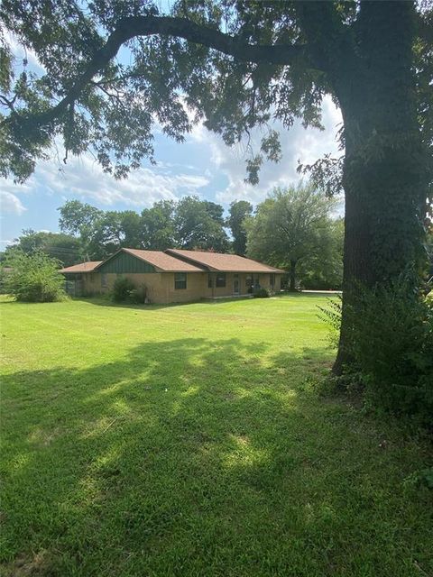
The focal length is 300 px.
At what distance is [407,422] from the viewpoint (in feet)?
9.78

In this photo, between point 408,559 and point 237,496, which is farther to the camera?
point 237,496

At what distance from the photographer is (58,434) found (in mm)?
3303

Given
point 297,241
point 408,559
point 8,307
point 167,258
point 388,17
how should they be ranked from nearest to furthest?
point 408,559, point 388,17, point 8,307, point 167,258, point 297,241

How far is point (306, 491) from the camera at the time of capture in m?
2.36

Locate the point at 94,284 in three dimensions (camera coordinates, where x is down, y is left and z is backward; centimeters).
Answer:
(-34, 1013, -2495)

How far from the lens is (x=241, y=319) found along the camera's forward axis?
12602mm

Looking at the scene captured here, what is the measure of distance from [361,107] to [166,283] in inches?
632

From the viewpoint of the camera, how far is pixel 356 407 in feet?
12.5

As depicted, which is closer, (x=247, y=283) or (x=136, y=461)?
(x=136, y=461)

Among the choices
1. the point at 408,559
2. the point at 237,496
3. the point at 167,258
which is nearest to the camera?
the point at 408,559

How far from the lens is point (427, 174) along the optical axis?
12.6ft

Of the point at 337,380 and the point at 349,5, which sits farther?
the point at 349,5

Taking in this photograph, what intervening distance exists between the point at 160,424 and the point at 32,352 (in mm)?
5054

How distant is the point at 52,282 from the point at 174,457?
21.4 meters

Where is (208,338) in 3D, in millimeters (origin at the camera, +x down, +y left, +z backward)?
(1437, 220, -8641)

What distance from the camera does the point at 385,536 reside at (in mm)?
1940

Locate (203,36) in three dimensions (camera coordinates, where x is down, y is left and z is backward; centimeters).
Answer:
(-419, 22, -500)

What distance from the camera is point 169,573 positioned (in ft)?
5.65

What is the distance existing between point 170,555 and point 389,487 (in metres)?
1.75

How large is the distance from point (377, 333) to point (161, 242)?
48440 millimetres

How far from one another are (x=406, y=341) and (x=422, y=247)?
172 cm

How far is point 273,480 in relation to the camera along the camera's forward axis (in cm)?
252
